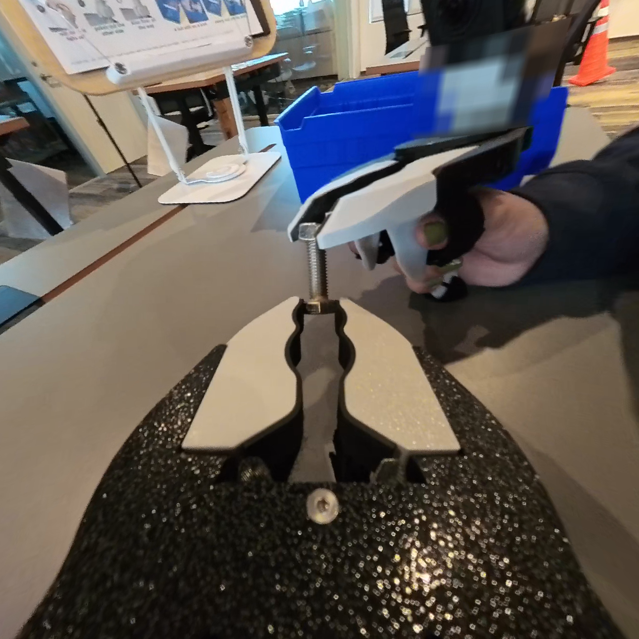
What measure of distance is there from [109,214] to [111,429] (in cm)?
43.8

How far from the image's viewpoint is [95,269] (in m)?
0.34

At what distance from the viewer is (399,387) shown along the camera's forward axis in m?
0.08

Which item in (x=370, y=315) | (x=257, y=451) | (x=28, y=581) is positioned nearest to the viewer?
(x=257, y=451)

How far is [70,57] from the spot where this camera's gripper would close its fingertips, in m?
0.46

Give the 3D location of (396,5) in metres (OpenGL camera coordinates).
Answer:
(0.821, 3.366, -2.871)

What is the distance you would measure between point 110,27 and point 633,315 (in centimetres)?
61.7

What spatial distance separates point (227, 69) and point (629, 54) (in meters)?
6.03

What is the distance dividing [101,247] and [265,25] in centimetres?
42.6

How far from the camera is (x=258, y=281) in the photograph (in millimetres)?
279

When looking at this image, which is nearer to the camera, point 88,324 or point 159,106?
point 88,324

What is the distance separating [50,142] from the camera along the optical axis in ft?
11.11

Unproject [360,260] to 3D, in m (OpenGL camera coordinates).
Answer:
(0.043, 0.062, -0.280)

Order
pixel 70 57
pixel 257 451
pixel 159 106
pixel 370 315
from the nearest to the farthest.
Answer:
pixel 257 451
pixel 370 315
pixel 70 57
pixel 159 106

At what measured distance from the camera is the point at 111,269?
0.33m

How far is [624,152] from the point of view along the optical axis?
19.0 cm

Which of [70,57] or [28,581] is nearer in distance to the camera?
[28,581]

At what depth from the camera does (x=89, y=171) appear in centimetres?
337.8

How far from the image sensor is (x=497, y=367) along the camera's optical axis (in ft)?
0.59

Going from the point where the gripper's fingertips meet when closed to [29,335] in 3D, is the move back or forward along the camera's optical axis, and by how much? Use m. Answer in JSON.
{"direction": "forward", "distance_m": 0.124}

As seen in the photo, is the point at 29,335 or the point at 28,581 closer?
the point at 28,581

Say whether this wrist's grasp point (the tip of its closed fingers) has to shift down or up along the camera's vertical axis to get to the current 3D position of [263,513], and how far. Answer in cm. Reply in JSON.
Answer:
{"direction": "down", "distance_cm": 4.4}

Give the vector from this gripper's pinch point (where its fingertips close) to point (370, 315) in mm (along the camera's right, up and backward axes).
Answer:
(21, -7, 32)

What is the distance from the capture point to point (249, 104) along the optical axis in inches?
175.41

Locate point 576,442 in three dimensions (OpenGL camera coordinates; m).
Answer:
(0.138, -0.066, -0.144)

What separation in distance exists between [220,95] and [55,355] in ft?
8.01

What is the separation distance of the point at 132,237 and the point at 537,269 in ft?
1.58
